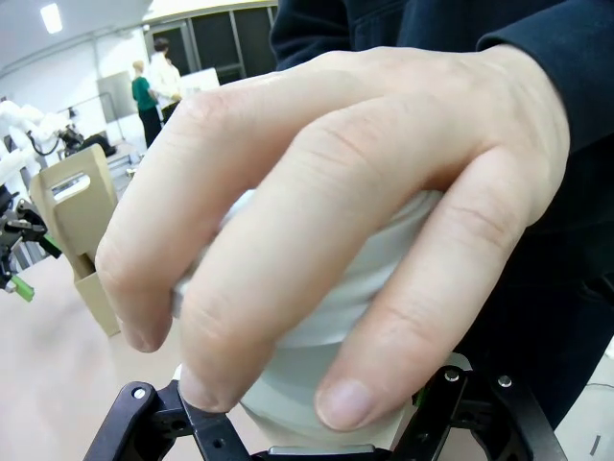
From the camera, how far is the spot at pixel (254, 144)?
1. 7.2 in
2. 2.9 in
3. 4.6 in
2. 2.9 in
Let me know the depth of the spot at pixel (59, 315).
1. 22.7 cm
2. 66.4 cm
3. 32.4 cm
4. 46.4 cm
4. 46.4 cm
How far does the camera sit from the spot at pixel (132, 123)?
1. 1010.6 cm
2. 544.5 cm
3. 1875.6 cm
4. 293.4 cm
2. 544.5 cm
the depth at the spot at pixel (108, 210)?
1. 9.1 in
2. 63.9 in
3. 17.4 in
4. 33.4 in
3. 17.4 in
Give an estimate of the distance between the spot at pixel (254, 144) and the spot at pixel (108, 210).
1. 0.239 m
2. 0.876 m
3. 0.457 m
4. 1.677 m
3. 0.457 m
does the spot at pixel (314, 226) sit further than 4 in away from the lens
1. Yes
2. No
2. No
